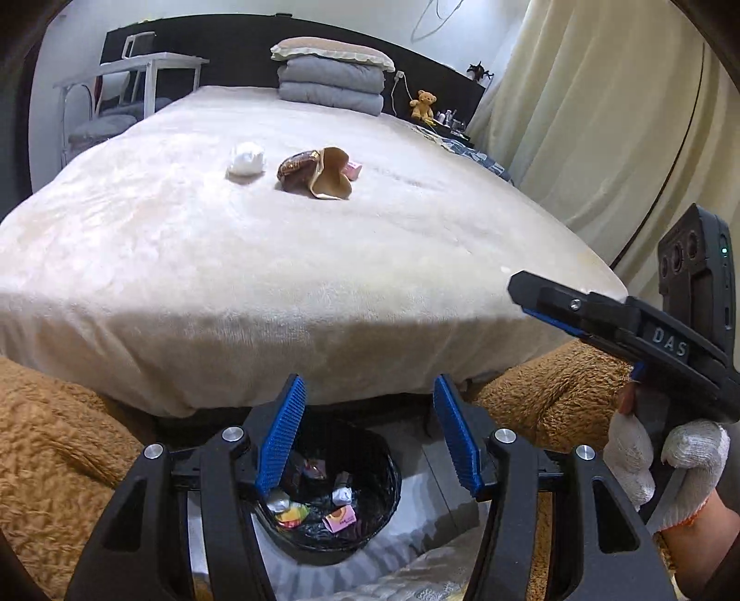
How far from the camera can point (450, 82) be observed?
5.634 feet

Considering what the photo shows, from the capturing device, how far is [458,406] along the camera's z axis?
9.4cm

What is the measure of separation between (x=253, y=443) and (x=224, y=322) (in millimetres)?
146

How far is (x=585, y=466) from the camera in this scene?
5.4cm

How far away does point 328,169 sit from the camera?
0.315m

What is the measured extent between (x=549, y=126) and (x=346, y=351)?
1.902m

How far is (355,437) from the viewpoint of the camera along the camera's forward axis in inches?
19.23

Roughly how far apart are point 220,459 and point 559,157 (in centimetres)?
181.4

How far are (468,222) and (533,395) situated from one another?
0.277m

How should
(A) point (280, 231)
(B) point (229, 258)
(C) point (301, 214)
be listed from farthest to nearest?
(C) point (301, 214)
(A) point (280, 231)
(B) point (229, 258)

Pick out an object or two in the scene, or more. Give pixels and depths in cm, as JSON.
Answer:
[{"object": "black-lined bin", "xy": [371, 528], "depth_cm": 37.3}, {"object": "cream bed", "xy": [278, 260], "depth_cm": 23.2}, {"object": "crumpled tan paper bag", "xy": [329, 174], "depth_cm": 32.0}]

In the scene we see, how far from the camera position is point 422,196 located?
0.434 metres

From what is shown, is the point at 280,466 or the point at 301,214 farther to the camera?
the point at 301,214

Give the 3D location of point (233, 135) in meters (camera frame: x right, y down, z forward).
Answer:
(-0.252, -0.317, 0.405)

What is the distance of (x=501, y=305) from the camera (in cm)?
33.4

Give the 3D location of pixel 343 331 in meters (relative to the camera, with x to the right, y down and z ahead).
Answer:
(-0.025, 0.019, 0.245)

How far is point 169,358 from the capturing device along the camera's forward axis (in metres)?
0.188

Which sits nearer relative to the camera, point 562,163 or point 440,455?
point 440,455
